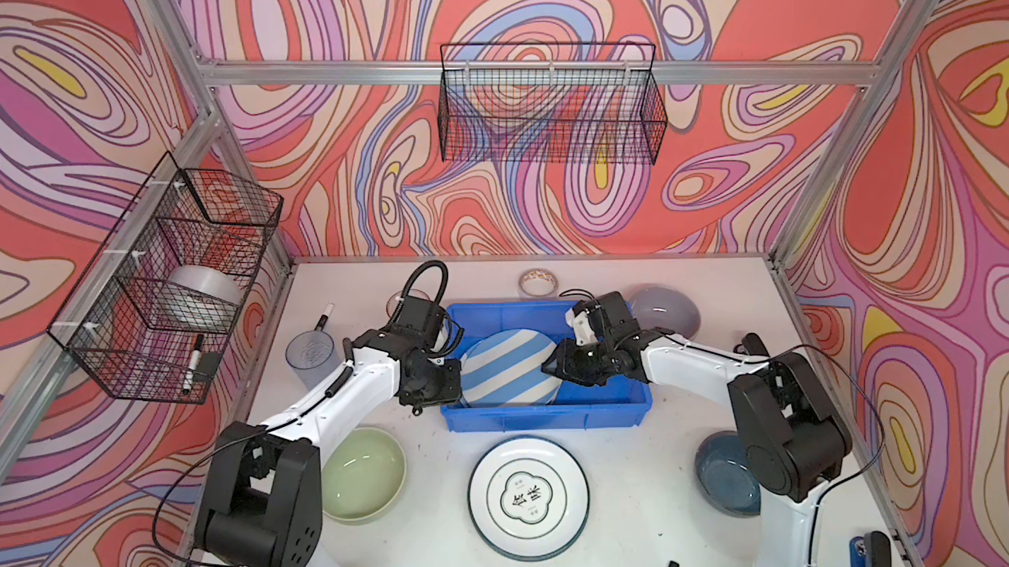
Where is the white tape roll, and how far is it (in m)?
(191, 295), 0.706 m
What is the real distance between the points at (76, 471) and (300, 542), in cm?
42.1
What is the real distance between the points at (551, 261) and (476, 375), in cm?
38.8
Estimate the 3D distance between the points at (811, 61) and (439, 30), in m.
0.675
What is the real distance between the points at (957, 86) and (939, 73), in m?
0.048
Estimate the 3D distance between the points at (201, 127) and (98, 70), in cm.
22.2
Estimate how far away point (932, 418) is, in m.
0.829
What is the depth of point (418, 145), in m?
1.060
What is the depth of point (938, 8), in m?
0.838
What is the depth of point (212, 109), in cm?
94.8
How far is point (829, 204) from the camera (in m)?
1.110
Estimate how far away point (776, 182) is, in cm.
114.6
